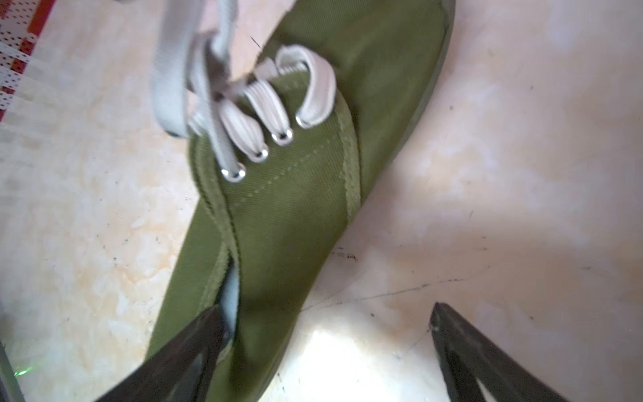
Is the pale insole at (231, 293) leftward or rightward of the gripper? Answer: Left
